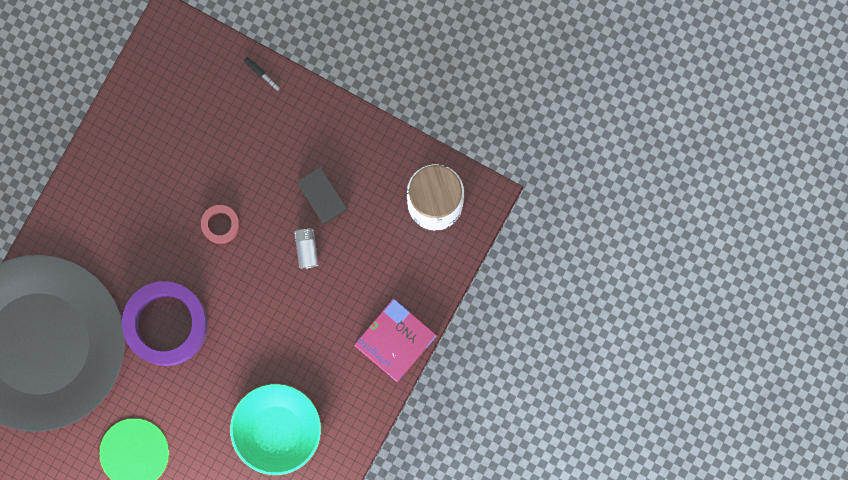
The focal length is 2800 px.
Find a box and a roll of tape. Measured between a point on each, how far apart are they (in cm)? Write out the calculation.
Box: pixel (395, 340), depth ~ 371.2 cm
Roll of tape: pixel (137, 309), depth ~ 369.5 cm
Offset across the image ~ 34.3 cm
Depth offset = 371.2 - 369.5 = 1.7 cm
Distance = sqrt(offset across the image**2 + depth offset**2) = sqrt(34.3**2 + 1.7**2) = 34.3 cm
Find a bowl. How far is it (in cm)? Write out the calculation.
Location: (275, 429)
Edge pixels: (243, 398), (306, 461)
Span in pixels = sqrt((306 - 243)**2 + (461 - 398)**2) = 89 px
True span ~ 11.8 cm
Depth = focal length * true span / span in pixels = 2800 * 11.8 / 89 = 371.2 cm
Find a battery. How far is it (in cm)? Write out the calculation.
Location: (306, 248)
Edge pixels: (303, 229), (309, 267)
Span in pixels = sqrt((309 - 303)**2 + (267 - 229)**2) = 38 px
True span ~ 5.2 cm
Depth = focal length * true span / span in pixels = 2800 * 5.2 / 38 = 383.2 cm
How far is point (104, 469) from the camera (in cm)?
372.0
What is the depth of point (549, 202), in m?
4.366
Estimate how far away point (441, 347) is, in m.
4.347
